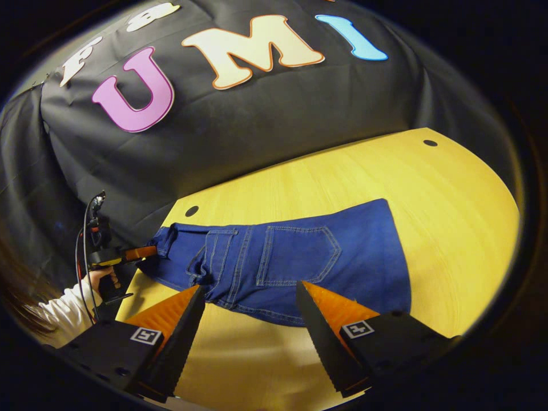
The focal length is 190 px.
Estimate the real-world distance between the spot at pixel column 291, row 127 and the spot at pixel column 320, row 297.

About 21.3 inches.

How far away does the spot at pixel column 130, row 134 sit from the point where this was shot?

About 17.1 inches.

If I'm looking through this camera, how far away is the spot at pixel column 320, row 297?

It's roughly 4.6 inches from the lens.

